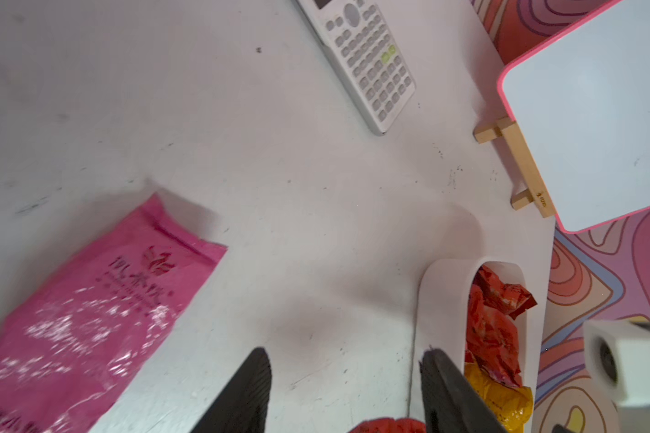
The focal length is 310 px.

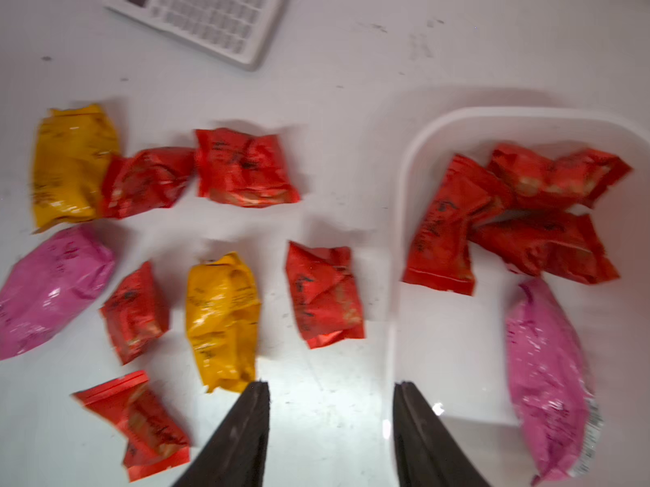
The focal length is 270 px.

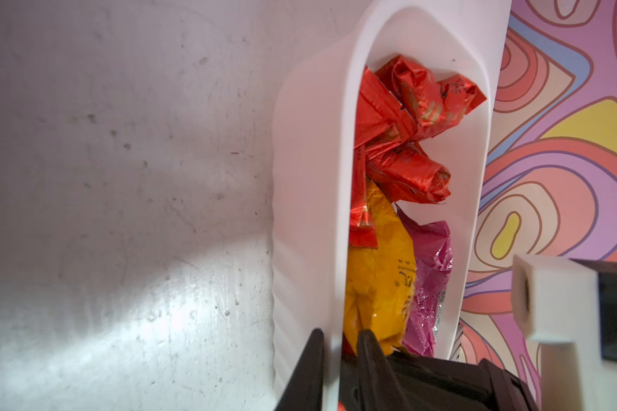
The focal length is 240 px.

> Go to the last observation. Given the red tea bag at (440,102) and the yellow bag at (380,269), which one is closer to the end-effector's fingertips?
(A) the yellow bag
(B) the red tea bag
A
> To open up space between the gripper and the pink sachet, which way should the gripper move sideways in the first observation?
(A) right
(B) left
A
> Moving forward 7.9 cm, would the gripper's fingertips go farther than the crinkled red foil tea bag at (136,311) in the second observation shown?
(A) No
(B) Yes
A
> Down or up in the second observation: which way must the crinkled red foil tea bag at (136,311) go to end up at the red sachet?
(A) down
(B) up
B
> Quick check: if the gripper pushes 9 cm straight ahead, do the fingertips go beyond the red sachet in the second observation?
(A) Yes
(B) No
B
